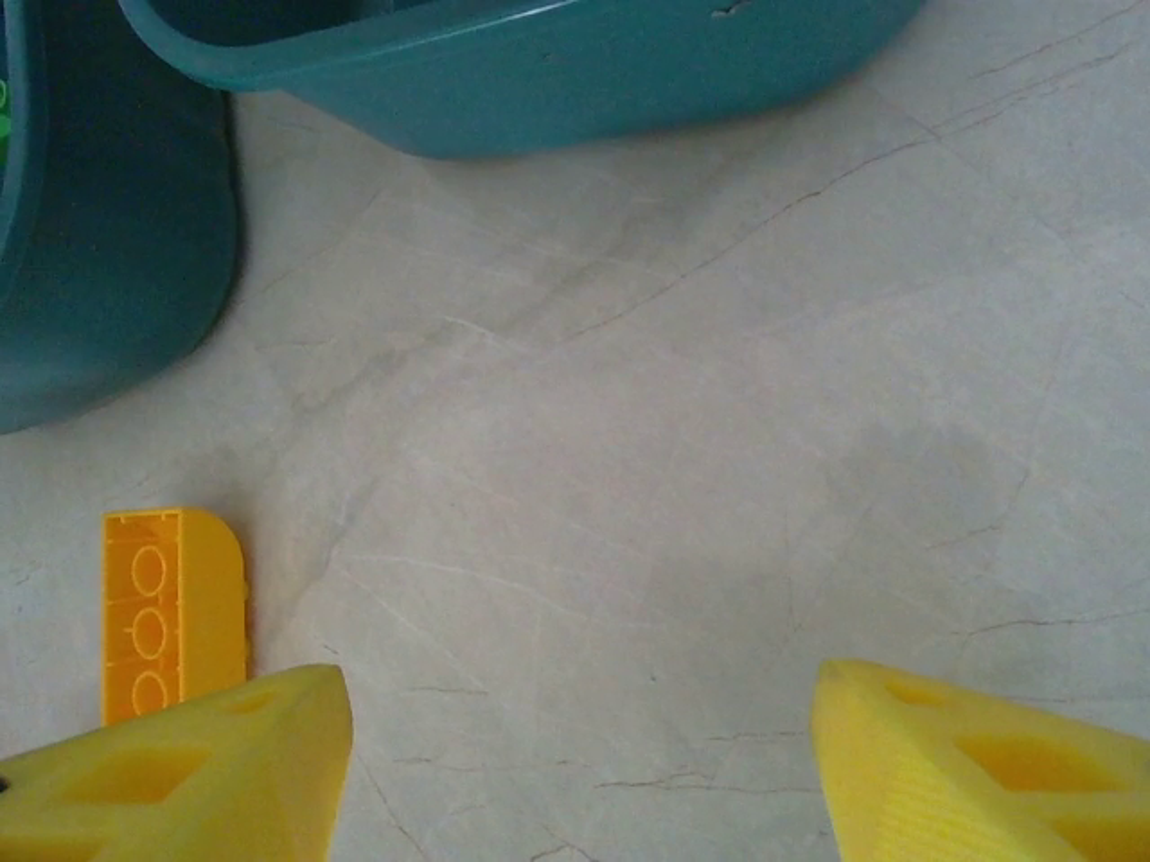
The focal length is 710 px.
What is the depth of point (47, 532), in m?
0.235
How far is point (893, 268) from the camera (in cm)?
13.3
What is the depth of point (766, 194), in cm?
14.4
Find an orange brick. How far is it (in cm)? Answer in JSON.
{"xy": [171, 611], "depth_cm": 18.3}
